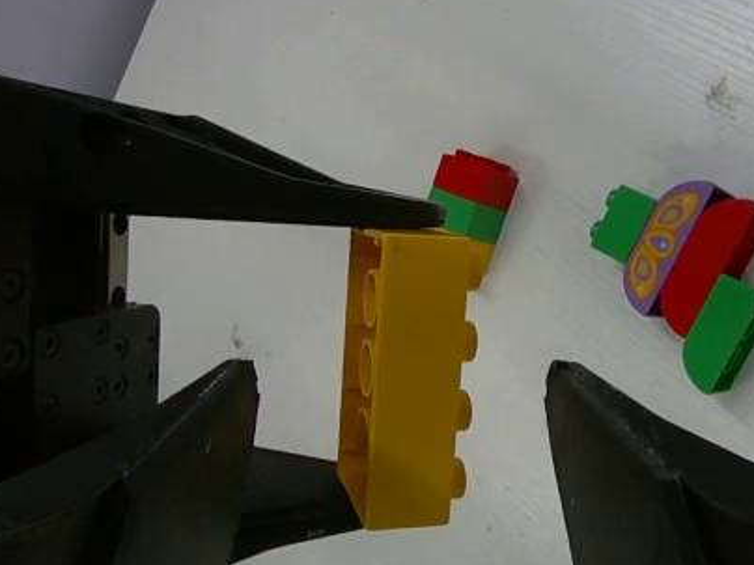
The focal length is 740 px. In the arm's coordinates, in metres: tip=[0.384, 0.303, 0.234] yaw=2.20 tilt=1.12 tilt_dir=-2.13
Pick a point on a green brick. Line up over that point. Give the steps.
Green brick: pixel (734, 316)
Where the gripper would land: (408, 373)
Error right in the image ≈ 0.017 m
Error up in the image ≈ 0.022 m
Image right, in the arm's axes = (cos(yaw), sin(yaw)) = (cos(2.20), sin(2.20)) = (-0.589, 0.808)
Image up, in the arm's axes = (-sin(yaw), cos(yaw)) = (-0.808, -0.589)
Move = error right · image right + error up · image up = 0.017 · (-0.589, 0.808) + 0.022 · (-0.808, -0.589) = (-0.028, 0.001) m
Target = tip + move = (0.384, 0.303) + (-0.028, 0.001) = (0.356, 0.304) m
Distance to move = √((-0.028)² + 0.001²) = 0.028 m
Lined up already (within 0.02 m)? 0.028 ≥ 0.02, so no
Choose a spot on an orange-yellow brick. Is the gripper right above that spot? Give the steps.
Orange-yellow brick: pixel (411, 340)
Where the gripper would land: (408, 373)
Error right in the image ≈ 0.000 m
Error up in the image ≈ 0.007 m
Image right, in the arm's axes = (cos(yaw), sin(yaw)) = (cos(2.20), sin(2.20)) = (-0.589, 0.808)
Image up, in the arm's axes = (-sin(yaw), cos(yaw)) = (-0.808, -0.589)
Move = error right · image right + error up · image up = 0.000 · (-0.589, 0.808) + 0.007 · (-0.808, -0.589) = (-0.006, -0.004) m
Target = tip + move = (0.384, 0.303) + (-0.006, -0.004) = (0.378, 0.299) m
Distance to move = √((-0.006)² + (-0.004)²) = 0.007 m
Lined up (within 0.02 m)? 0.007 < 0.02, so yes
